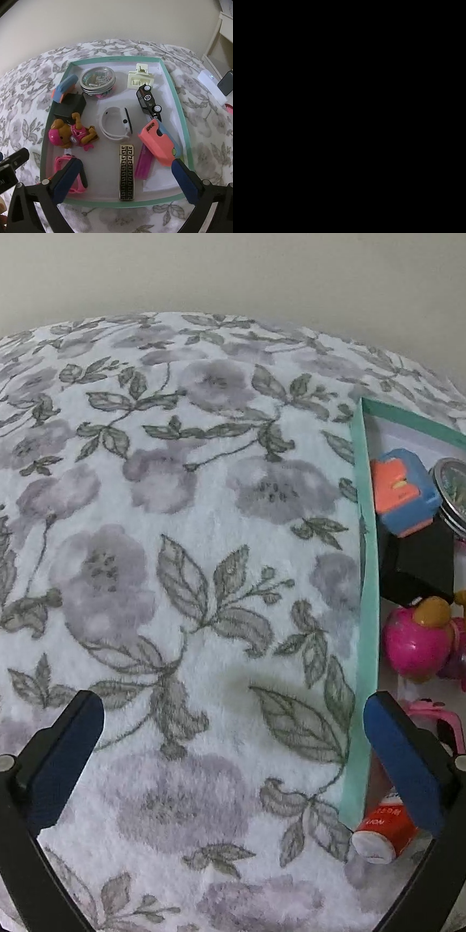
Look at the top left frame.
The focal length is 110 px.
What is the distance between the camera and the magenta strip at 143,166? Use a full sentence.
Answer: The camera's distance to the magenta strip at 143,166 comes out to 143 mm.
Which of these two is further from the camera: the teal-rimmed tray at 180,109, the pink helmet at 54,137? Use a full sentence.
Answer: Comparing how far the teal-rimmed tray at 180,109 and the pink helmet at 54,137 are from the camera, the farther is the teal-rimmed tray.
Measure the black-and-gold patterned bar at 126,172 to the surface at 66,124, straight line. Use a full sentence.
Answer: The direct distance between the black-and-gold patterned bar at 126,172 and the surface at 66,124 works out to 114 mm.
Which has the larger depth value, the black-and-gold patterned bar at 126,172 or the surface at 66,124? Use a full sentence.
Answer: Between the surface at 66,124 and the black-and-gold patterned bar at 126,172, the one that lies farther from the camera is the surface at 66,124.
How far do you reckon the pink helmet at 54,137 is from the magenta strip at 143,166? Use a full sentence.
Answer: The direct distance between the pink helmet at 54,137 and the magenta strip at 143,166 works out to 138 mm.
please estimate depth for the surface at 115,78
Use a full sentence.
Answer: By my estimate, the surface at 115,78 is 198 mm from the camera.
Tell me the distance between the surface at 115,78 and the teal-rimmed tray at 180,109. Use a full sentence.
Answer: Going straight from the surface at 115,78 to the teal-rimmed tray at 180,109 covers 131 mm.
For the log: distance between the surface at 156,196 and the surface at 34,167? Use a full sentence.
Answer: The surface at 156,196 and the surface at 34,167 sit about 226 mm from each other.
